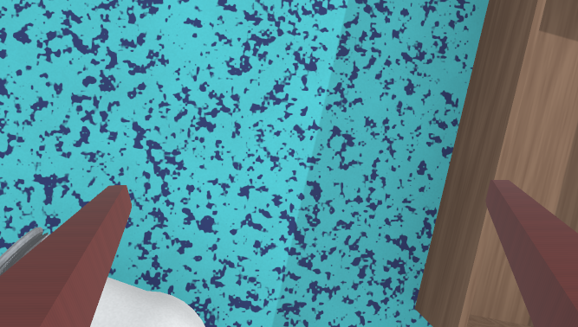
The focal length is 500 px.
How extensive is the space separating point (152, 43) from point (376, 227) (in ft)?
0.36

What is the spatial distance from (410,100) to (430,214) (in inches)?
1.80

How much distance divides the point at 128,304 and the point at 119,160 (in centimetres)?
5.4

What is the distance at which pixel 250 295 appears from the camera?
0.19 metres

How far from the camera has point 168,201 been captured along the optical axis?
187 millimetres

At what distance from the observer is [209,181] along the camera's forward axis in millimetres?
188

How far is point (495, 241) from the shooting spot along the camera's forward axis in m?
0.20

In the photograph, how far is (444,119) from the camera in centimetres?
19.6

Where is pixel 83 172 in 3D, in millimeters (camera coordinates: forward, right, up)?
(183, -74, -3)

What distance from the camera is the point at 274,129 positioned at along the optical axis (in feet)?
0.62

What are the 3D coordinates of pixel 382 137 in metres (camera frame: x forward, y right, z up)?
(0.194, 0.036, 0.010)

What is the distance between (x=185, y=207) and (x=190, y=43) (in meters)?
0.06

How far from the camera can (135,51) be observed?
0.595 feet

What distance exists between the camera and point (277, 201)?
191 millimetres
